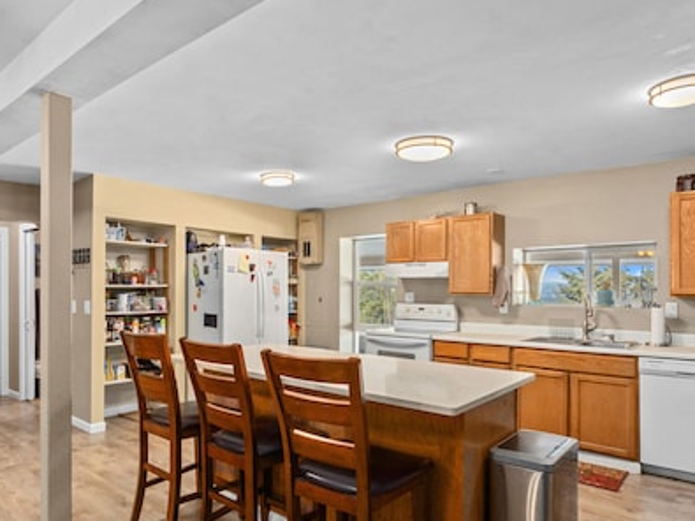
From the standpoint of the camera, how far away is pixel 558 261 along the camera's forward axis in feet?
16.1

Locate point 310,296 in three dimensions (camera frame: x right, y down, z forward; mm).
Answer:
(-507, 504, 6721)

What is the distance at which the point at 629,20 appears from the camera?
219cm

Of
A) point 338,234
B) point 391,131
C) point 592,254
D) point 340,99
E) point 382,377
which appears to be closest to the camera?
point 382,377

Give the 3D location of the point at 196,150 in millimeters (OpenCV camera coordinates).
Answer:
(-1191, -848, 3960)

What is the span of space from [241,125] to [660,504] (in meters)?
3.66

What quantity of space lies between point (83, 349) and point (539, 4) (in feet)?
14.9

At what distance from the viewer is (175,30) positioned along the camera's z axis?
1.84 meters

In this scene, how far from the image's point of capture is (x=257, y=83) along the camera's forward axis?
9.07ft

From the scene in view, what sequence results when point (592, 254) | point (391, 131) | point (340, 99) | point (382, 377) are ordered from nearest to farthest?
point (382, 377), point (340, 99), point (391, 131), point (592, 254)

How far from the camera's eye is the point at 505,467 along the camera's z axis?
6.85ft

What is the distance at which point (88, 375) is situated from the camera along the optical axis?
14.9ft

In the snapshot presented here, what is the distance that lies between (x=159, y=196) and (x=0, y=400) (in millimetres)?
3393

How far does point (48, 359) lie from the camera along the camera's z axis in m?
2.20

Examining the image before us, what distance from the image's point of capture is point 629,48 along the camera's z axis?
2.42m

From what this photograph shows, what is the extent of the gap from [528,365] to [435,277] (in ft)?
4.80

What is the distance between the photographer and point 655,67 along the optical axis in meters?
2.61

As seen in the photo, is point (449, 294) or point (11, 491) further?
point (449, 294)

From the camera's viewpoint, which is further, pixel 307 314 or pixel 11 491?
pixel 307 314

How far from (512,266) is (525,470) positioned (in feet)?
10.8

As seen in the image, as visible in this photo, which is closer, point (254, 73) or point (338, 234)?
point (254, 73)

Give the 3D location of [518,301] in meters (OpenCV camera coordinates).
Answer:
(1.69, 0.43, 5.03)

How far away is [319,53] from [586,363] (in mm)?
3073
